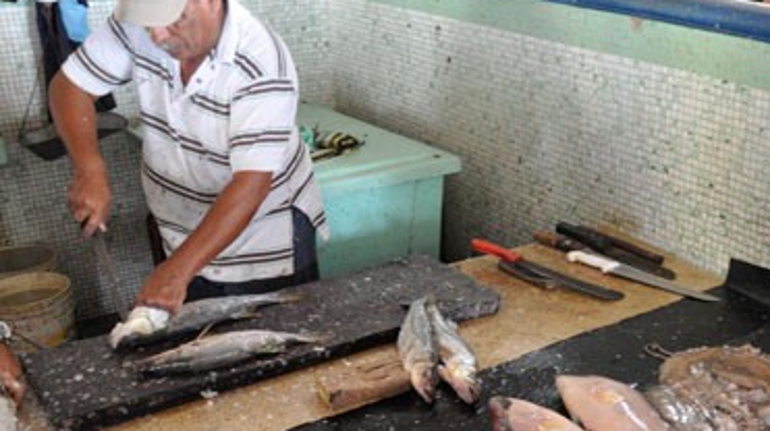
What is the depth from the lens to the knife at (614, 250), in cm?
296.1
